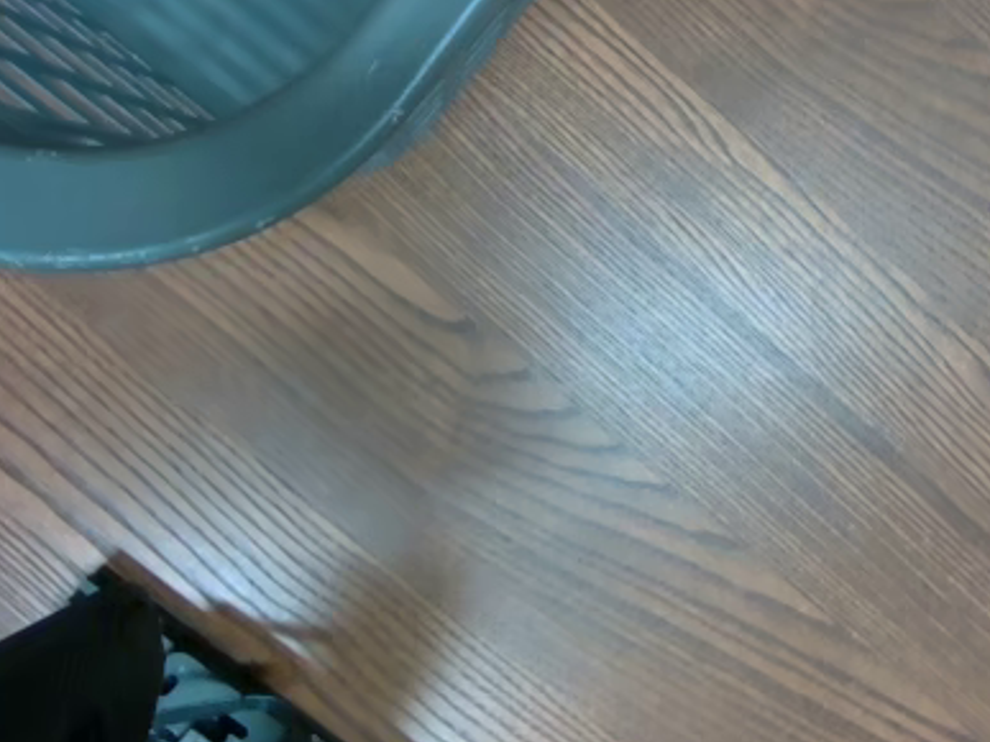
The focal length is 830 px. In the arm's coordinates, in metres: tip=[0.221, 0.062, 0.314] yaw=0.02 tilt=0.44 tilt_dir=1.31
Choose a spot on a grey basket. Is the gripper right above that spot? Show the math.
Grey basket: at (251, 57)
Spot straight below the gripper: (494, 382)
Offset right in the image: about -0.116 m
Offset up in the image: about 0.155 m
Image right, in the arm's axes = (cos(yaw), sin(yaw)) = (cos(0.02), sin(0.02)) = (1.000, 0.020)
Image up, in the arm's axes = (-sin(yaw), cos(yaw)) = (-0.020, 1.000)
Move = offset right * image right + offset up * image up = -0.116 * (1.000, 0.020) + 0.155 * (-0.020, 1.000) = (-0.119, 0.153) m
Goal = tip + move = (0.221, 0.062) + (-0.119, 0.153) = (0.102, 0.215) m
Distance to move = sqrt((-0.119)^2 + 0.153^2) = 0.194 m
Lined up (within 0.02 m)? 0.194 >= 0.02, so no
